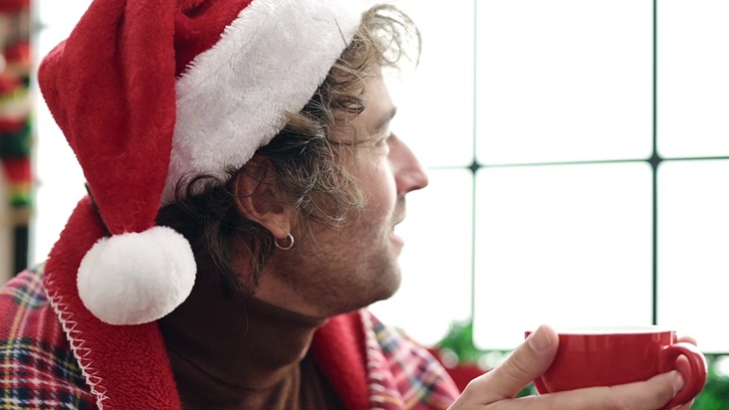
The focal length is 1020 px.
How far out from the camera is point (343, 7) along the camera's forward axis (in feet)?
3.70

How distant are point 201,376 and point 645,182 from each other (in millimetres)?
1366

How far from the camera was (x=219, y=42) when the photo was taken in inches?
40.0

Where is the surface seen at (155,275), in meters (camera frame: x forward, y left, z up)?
(0.92, 0.19, -0.06)

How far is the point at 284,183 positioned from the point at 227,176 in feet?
0.24

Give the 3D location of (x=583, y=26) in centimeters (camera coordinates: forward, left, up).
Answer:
(226, -47, 39)

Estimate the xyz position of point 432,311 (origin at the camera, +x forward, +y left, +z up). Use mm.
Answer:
(2373, -158, -249)

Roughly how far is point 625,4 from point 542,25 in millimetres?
181

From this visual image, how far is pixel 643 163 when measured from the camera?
86.4 inches

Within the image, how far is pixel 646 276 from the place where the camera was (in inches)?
86.4

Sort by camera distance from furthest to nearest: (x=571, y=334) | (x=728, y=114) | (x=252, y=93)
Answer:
1. (x=728, y=114)
2. (x=252, y=93)
3. (x=571, y=334)

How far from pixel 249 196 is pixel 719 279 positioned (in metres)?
1.36

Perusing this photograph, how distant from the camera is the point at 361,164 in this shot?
112 centimetres

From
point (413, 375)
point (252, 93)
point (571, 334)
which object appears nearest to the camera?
point (571, 334)

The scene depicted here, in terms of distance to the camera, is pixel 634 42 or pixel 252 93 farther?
pixel 634 42

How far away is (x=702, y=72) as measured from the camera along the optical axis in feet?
7.11

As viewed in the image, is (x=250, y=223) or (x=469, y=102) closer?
(x=250, y=223)

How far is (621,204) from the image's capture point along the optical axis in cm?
222

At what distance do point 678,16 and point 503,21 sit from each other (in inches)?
14.6

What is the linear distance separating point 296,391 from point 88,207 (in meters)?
0.34

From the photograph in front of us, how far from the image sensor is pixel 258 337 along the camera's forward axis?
1110mm

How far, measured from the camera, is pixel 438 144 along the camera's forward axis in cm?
237

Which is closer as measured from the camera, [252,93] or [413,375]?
[252,93]
